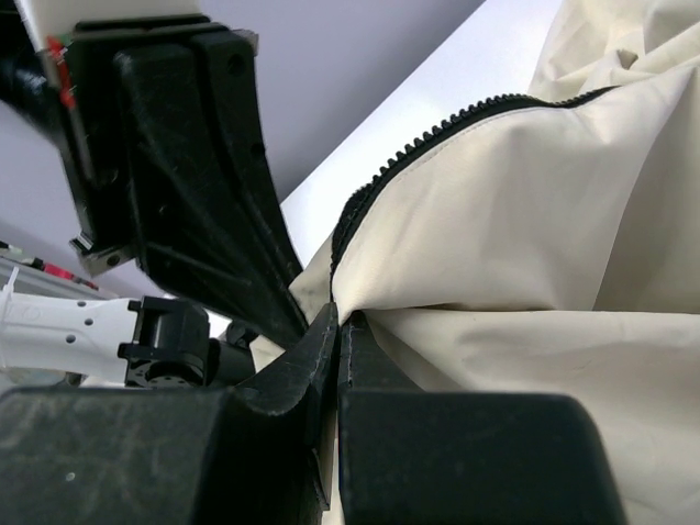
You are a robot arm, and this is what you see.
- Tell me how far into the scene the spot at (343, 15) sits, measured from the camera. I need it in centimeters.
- 52.9 centimetres
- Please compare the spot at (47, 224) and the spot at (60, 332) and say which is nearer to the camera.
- the spot at (60, 332)
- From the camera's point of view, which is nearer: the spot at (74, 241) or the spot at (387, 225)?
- the spot at (387, 225)
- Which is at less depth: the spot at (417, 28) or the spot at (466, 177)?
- the spot at (466, 177)
